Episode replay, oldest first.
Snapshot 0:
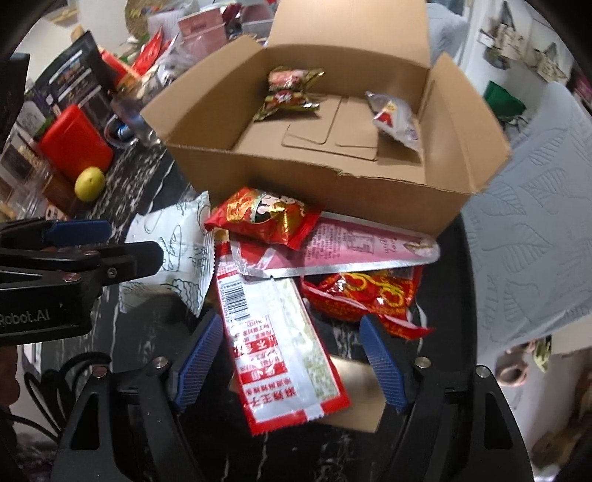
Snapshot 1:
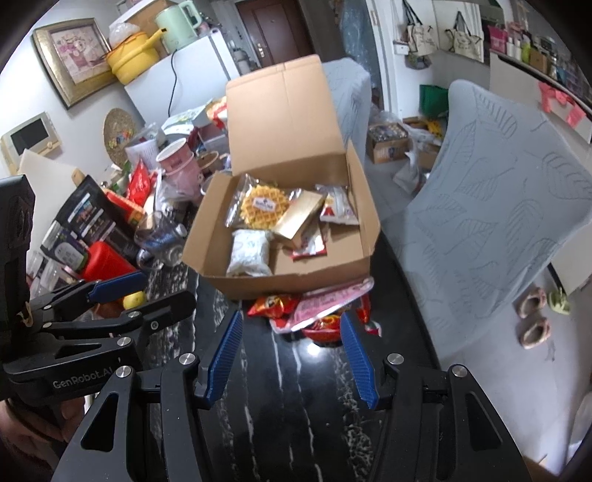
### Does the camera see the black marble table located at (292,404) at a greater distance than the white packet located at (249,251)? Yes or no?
no

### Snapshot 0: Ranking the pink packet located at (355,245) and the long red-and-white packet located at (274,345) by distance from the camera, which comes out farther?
the pink packet

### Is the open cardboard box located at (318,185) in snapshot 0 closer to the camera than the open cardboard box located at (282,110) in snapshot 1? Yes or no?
yes

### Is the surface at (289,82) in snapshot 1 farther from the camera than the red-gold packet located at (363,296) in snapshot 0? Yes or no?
yes

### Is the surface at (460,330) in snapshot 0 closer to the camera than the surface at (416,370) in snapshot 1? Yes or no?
no

